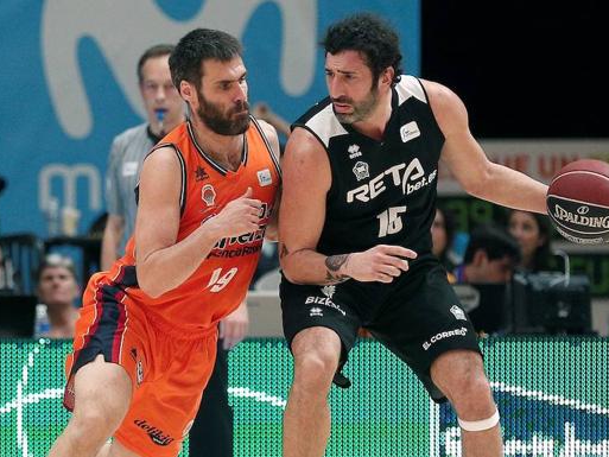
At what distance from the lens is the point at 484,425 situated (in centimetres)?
1148

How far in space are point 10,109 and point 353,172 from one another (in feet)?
32.6

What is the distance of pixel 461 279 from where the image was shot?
64.0ft

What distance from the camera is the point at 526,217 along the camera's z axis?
20.5 meters

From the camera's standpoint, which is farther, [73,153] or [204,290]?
[73,153]

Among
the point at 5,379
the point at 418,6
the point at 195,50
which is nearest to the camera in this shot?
the point at 195,50

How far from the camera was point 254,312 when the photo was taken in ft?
53.3

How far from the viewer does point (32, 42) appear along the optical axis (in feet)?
70.2

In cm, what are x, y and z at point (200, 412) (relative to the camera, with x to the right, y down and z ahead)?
(-48, 84, 1323)

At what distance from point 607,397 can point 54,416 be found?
8.88ft

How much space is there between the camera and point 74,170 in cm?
2148

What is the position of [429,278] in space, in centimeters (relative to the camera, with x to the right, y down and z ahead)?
(52, 21, 1216)

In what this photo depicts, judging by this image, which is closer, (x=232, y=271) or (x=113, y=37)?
(x=232, y=271)

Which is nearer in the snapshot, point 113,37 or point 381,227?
point 381,227

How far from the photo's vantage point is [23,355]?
46.1 ft

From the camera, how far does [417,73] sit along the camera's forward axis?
798 inches

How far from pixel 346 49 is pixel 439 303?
118 cm

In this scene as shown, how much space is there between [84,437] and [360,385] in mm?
3672

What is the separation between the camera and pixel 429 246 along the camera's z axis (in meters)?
12.4

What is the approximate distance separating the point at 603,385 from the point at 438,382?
2.65 metres

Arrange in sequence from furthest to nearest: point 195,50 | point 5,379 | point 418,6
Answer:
point 418,6, point 5,379, point 195,50

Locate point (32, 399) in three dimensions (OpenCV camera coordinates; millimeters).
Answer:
(-1315, 827, 14016)

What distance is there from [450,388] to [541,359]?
2.67 meters
